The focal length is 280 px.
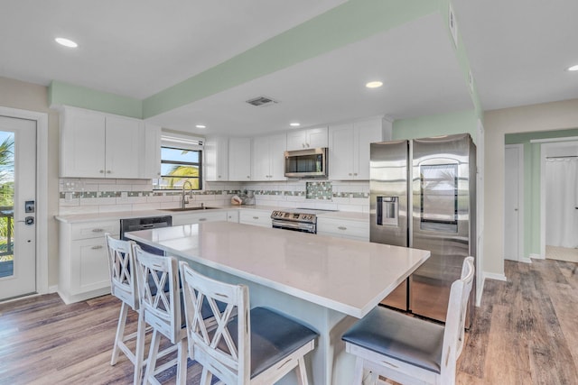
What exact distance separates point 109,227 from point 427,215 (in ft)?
11.1

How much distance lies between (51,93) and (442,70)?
3.92 meters

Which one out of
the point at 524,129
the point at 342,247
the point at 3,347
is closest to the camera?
the point at 342,247

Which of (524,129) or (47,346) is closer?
(47,346)

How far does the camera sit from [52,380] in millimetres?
1881

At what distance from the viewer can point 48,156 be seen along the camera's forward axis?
3303 millimetres

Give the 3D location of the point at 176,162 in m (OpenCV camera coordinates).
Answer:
(-1.84, -0.49, 4.64)

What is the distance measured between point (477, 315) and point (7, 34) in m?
4.86

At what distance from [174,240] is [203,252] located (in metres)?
0.50

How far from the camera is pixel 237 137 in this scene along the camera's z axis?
492 centimetres

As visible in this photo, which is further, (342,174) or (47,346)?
(342,174)

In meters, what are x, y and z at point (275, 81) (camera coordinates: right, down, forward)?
(-0.11, -0.92, 2.36)

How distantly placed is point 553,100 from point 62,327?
234 inches

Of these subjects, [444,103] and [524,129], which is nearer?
[444,103]

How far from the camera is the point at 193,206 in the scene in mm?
4695

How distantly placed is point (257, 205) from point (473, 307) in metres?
3.56

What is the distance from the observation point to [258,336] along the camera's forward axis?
1.24m

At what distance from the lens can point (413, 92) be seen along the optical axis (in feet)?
8.46

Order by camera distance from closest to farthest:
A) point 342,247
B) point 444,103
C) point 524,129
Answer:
point 342,247 < point 444,103 < point 524,129

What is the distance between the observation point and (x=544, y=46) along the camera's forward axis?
230 cm

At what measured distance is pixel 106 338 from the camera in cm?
238

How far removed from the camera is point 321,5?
1.81 m

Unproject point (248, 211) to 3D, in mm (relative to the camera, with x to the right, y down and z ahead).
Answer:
(-640, 302, 4523)
